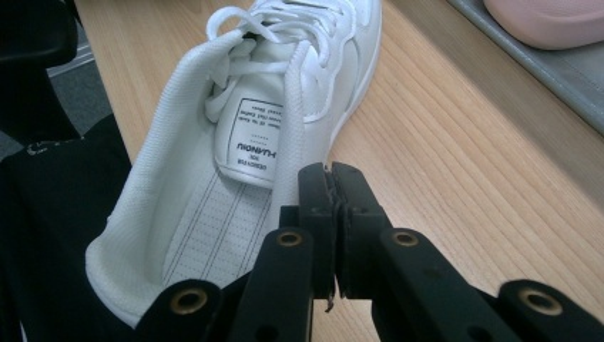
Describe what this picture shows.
A black gripper is in front of a white lace-up shoe on a light wood-grain surface, with part of a pink object on a grey surface in the top right corner.
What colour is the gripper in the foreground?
Black, with brass-coloured rings
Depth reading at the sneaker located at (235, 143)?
6.7 inches
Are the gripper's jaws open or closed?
The gripper's jaws are closed or very nearly closed.
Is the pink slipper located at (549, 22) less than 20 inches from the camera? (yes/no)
Yes
